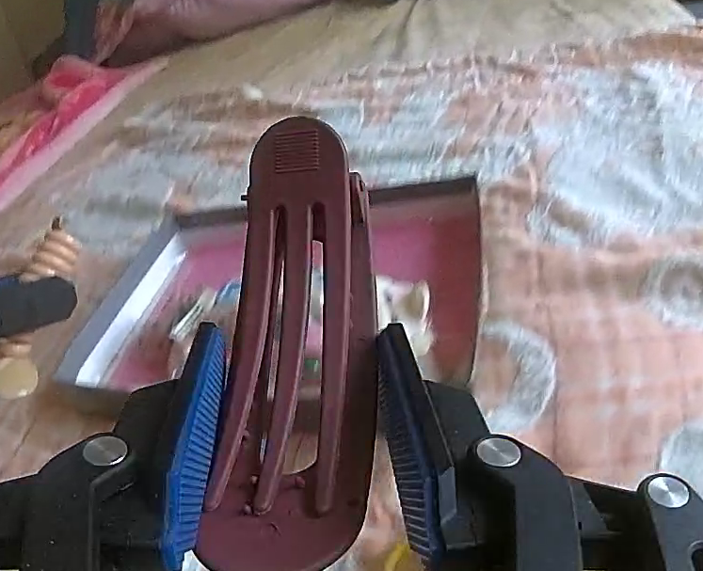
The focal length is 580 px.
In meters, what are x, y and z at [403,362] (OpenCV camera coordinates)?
(0.010, 0.015, 0.109)

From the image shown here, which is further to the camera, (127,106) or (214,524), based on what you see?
(127,106)

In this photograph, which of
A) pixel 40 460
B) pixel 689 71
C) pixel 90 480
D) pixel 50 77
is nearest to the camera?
pixel 90 480

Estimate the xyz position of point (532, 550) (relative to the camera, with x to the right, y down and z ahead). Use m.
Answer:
(0.021, 0.032, 0.060)

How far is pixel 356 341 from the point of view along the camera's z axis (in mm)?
123

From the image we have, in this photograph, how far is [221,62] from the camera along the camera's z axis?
1.170 meters

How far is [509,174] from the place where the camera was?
0.523 metres

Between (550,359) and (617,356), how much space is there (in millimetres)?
43

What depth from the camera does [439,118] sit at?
65.7 cm

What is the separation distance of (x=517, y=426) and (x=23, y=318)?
0.258 metres

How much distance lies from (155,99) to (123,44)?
0.433 meters

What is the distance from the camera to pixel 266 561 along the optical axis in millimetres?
99

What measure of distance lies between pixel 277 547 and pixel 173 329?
1.127ft

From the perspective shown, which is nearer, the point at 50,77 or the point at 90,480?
the point at 90,480

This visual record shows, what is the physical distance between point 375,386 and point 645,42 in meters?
0.730

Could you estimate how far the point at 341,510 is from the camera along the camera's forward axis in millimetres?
106

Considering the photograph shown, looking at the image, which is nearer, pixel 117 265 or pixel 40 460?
pixel 40 460

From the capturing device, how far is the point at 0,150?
1.047m

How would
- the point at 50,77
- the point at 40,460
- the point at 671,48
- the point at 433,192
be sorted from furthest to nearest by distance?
the point at 50,77, the point at 671,48, the point at 433,192, the point at 40,460

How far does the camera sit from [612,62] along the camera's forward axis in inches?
25.44

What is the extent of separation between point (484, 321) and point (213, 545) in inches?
12.14

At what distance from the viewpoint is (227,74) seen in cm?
108.0

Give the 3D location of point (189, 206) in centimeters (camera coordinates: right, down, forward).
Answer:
(-18.2, -8.7, 62.8)
